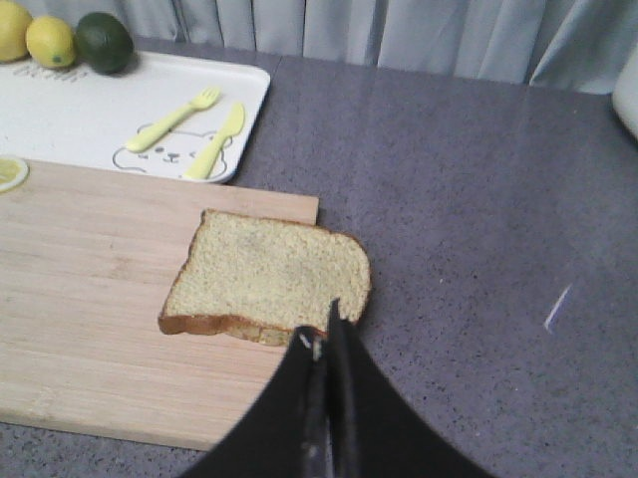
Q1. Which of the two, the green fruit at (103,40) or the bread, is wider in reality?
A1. The bread

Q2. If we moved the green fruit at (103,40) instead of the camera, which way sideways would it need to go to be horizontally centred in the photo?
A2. Right

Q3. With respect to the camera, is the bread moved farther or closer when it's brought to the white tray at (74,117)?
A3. Farther

